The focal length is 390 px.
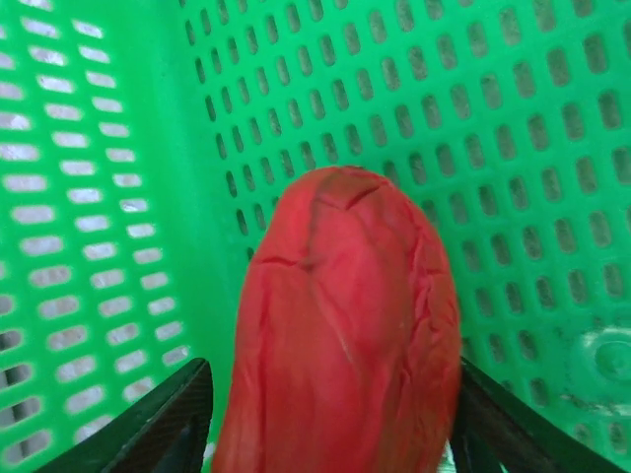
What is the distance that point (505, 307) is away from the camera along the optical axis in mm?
91

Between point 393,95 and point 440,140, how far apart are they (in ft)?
0.053

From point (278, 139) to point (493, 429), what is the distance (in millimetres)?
84

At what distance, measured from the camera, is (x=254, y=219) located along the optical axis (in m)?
0.114

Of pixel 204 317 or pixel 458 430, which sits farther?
pixel 204 317

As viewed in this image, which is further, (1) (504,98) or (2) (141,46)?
(2) (141,46)

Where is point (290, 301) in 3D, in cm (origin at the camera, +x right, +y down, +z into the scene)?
(-0.6, 1.2, 7.5)

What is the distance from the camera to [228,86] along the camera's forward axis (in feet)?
0.365

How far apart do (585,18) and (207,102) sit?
0.095 meters

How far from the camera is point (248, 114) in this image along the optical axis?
110mm

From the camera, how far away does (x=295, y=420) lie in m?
0.069

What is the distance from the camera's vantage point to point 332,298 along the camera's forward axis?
73 millimetres

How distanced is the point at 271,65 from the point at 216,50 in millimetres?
19

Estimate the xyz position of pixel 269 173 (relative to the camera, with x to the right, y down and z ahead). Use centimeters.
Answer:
(-1.4, -1.8, 11.0)

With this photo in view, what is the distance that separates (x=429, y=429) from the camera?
76mm

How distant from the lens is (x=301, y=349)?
0.072m

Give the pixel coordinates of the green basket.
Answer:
[100,148]

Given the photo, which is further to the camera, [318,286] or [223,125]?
[223,125]
